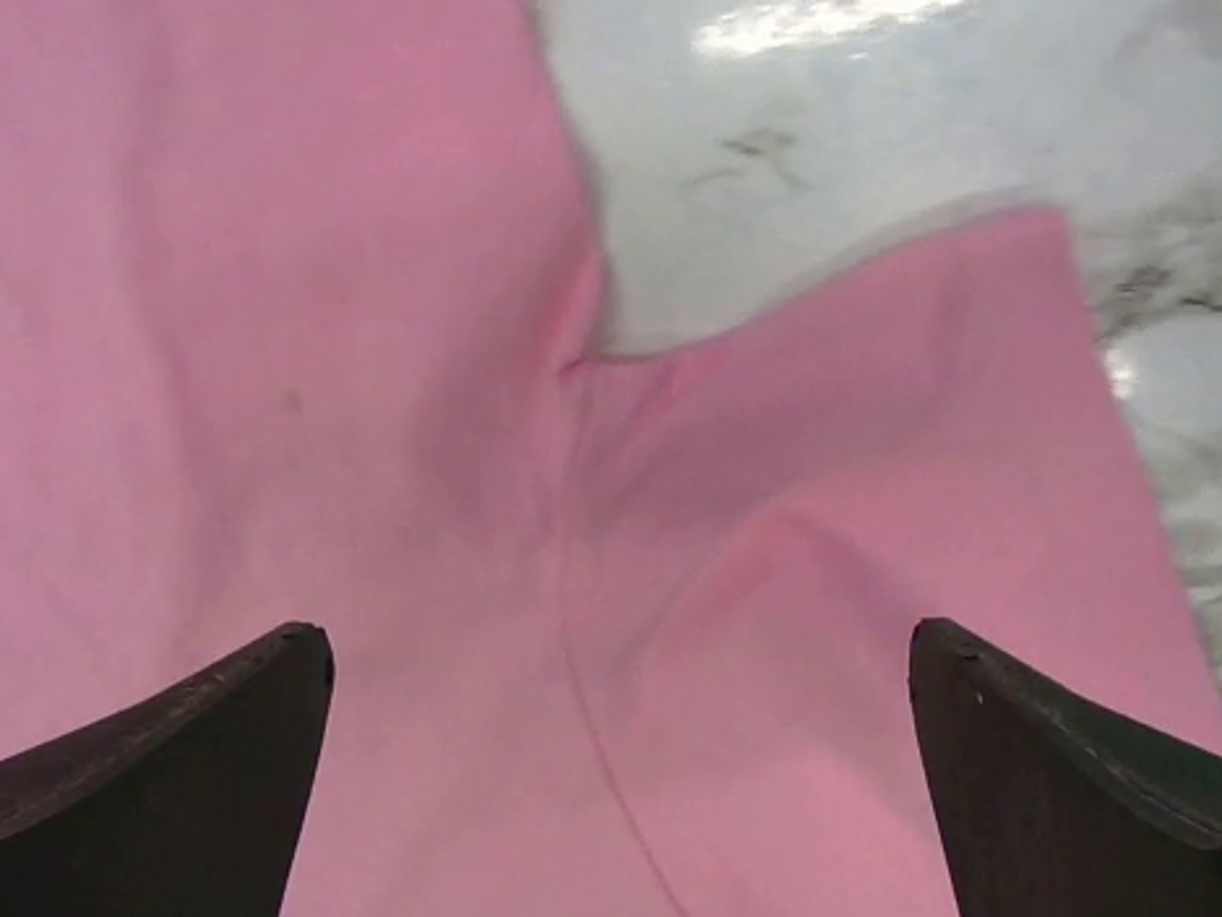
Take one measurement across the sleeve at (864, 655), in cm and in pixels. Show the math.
Physical size ~ 14.1 cm
Edge pixels: (606, 752), (1165, 542)
Apparent size = sqrt((1165 - 606)**2 + (752 - 542)**2) = 597 px
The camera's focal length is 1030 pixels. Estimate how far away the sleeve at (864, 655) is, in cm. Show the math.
Depth = focal length * physical size / apparent size = 1030 * 14.1 / 597 = 24.3 cm
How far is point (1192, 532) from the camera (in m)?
0.233
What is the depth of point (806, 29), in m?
0.201
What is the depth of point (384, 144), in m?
0.211
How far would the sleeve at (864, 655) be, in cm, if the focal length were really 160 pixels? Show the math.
Depth = focal length * physical size / apparent size = 160 * 14.1 / 597 = 3.8 cm
